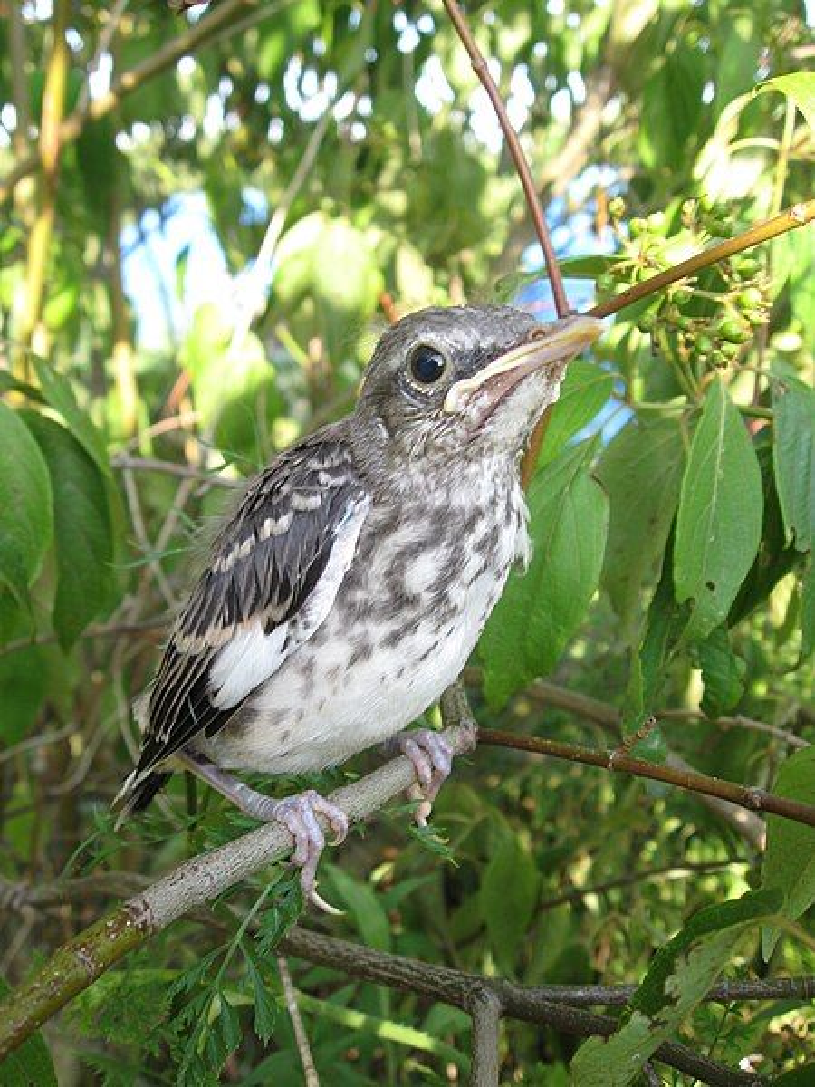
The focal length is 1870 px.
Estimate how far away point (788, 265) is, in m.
0.320
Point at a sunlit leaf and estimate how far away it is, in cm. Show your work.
Pixel: (549, 577)
Edges: (502, 702), (593, 444)
Span in the image = sqrt((593 - 502)**2 + (702 - 444)**2) = 274 px
Physical span ~ 4.6 cm
Distance from the camera = focal length * physical span / span in the image = 1870 * 4.6 / 274 = 31.4 cm
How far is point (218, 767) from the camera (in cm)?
35.6
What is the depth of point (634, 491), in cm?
33.6
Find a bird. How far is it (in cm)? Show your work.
Pixel: (357, 573)
Edges: (129, 812), (526, 312)
Span in the image = sqrt((526 - 129)**2 + (812 - 312)**2) = 638 px
Physical span ~ 10.9 cm
Distance from the camera = focal length * physical span / span in the image = 1870 * 10.9 / 638 = 31.9 cm
